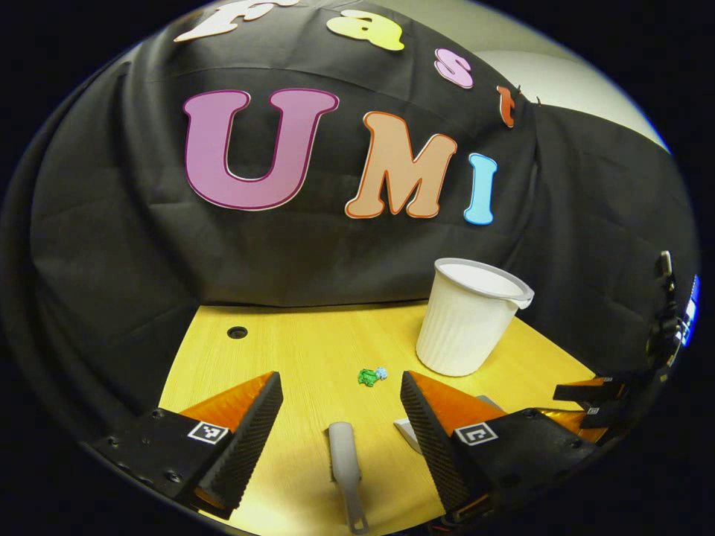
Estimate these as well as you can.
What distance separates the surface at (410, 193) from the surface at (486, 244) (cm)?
about 34.0 cm

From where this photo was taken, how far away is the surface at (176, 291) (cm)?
about 47.6 cm

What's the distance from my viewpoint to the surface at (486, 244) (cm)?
about 68.5 cm

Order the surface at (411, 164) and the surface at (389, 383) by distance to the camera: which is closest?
the surface at (389, 383)

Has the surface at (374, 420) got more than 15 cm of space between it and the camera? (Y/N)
Y

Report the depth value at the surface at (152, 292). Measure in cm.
about 41.0 cm

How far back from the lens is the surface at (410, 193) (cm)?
about 54.6 cm

